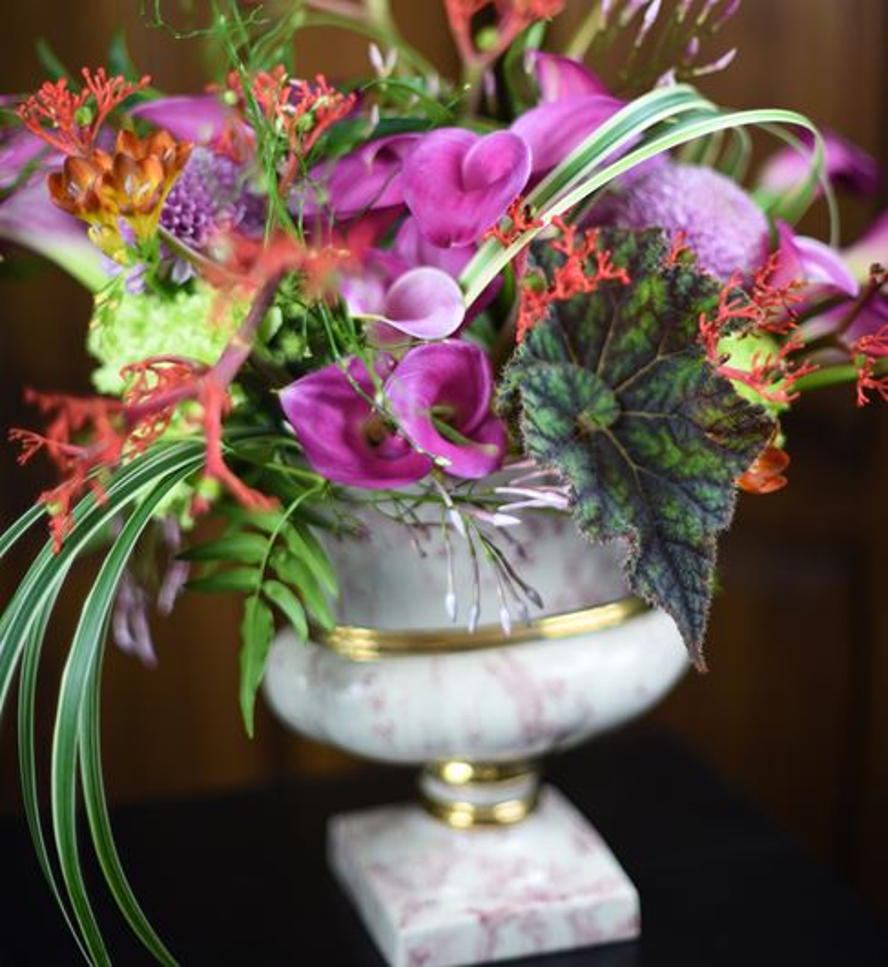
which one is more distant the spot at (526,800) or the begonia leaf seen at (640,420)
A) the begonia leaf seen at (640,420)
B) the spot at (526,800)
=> B) the spot at (526,800)
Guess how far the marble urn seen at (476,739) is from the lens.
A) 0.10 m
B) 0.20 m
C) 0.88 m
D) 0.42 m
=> C) 0.88 m
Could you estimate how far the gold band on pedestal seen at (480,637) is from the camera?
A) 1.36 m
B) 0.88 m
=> B) 0.88 m
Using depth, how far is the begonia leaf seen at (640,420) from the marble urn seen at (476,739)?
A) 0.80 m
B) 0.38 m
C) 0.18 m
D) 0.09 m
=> C) 0.18 m
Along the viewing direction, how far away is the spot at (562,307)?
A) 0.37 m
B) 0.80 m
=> B) 0.80 m
